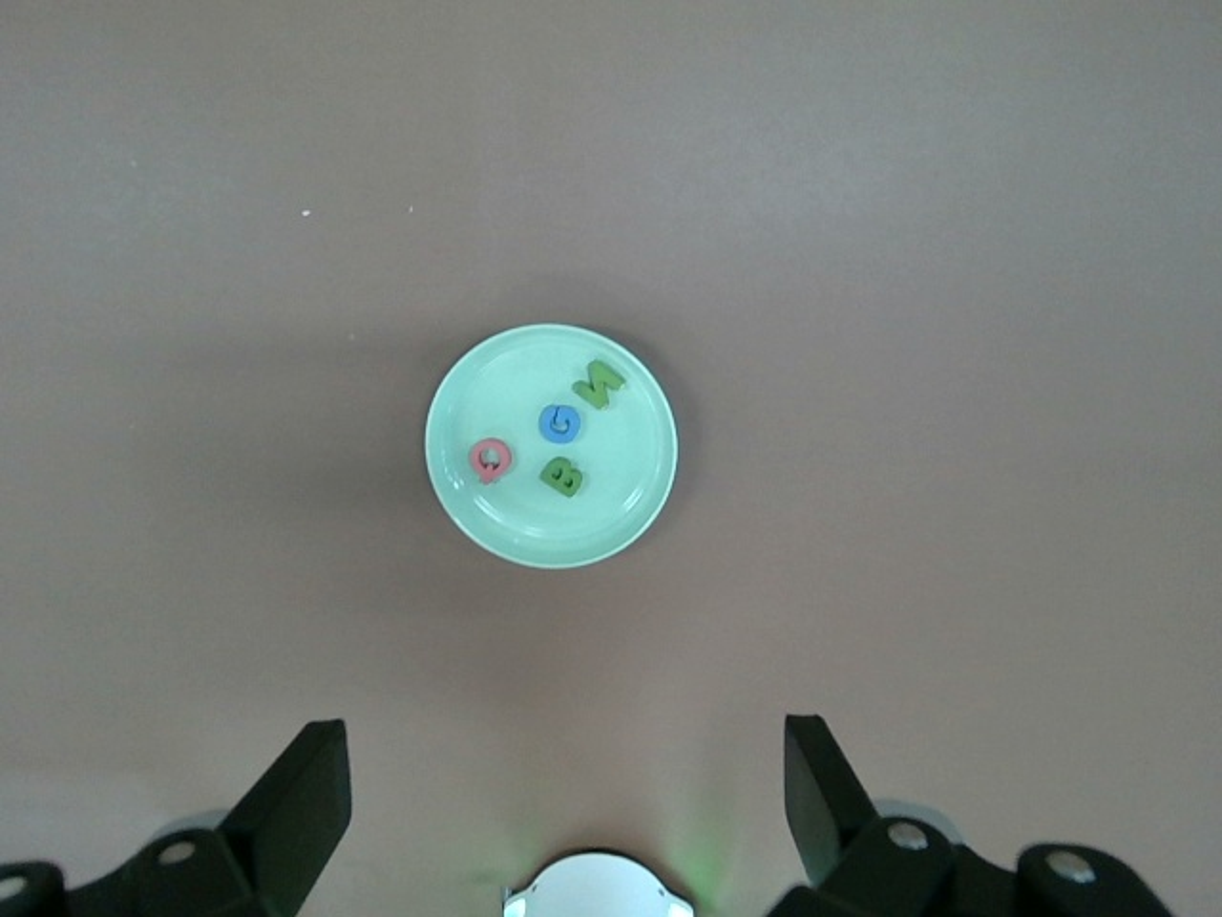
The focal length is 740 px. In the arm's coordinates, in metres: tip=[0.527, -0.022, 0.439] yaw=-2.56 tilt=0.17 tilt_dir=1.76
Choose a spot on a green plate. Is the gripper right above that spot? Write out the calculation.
Green plate: pixel (566, 415)
Spot straight below the gripper: (631, 388)
Error right in the image ≈ -0.053 m
Error up in the image ≈ -0.022 m
Image right, in the arm's axes = (cos(yaw), sin(yaw)) = (cos(-2.56), sin(-2.56)) = (-0.836, -0.549)
Image up, in the arm's axes = (-sin(yaw), cos(yaw)) = (0.549, -0.836)
Move = error right × image right + error up × image up = -0.053 × (-0.836, -0.549) + (-0.022) × (0.549, -0.836) = (0.032, 0.047) m
Goal = tip + move = (0.527, -0.022) + (0.032, 0.047) = (0.559, 0.025) m
Distance to move = √(0.032² + 0.047²) = 0.057 m
Lined up (within 0.02 m)? 0.057 ≥ 0.02, so no
